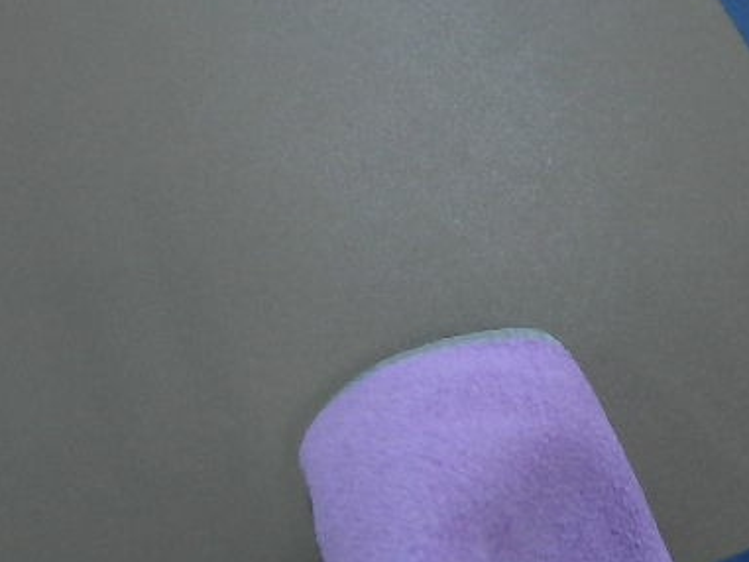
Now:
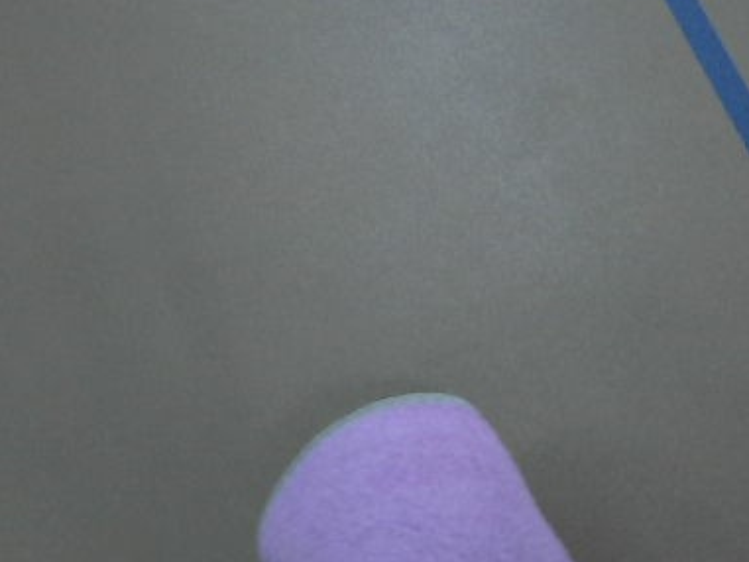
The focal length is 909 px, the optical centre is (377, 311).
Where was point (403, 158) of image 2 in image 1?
[381, 57]
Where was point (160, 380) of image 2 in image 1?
[133, 294]
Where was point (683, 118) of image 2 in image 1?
[670, 3]
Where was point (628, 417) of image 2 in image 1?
[625, 306]
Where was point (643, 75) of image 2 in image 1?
out of view
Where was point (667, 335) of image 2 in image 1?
[663, 221]
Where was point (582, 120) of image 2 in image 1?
[566, 10]
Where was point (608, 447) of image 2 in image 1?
[606, 337]
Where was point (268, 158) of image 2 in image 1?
[239, 64]
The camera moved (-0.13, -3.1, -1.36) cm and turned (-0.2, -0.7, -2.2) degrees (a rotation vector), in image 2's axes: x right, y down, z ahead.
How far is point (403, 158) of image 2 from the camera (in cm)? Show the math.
Match in image 1: (381, 57)
Lens distortion: small
Without the rotation = (381, 57) rotated by (0.2, 0.7, 2.2) degrees = (402, 54)
Shift in y = 54 - 158 = -104 px
Pixels from centre = 54 - 311 = -257 px
Depth = (focal length * move down - pixels from centre * move ahead) / shift = (909 * (-3.1) - (-257) * (-1.36)) / (-104) = (-2817.9 - 349.52) / (-104) = -3167.42 / (-104) = 30.5 cm
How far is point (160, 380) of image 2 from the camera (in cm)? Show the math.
Match in image 1: (133, 294)
Lens distortion: small
Without the rotation = (133, 294) rotated by (0.2, 0.7, 2.2) degrees = (146, 282)
Shift in y = 282 - 380 = -98 px
Pixels from centre = 282 - 311 = -29 px
Depth = (focal length * move down - pixels from centre * move ahead) / shift = (909 * (-3.1) - (-29) * (-1.36)) / (-98) = (-2817.9 - 39.44) / (-98) = -2857.34 / (-98) = 29.2 cm
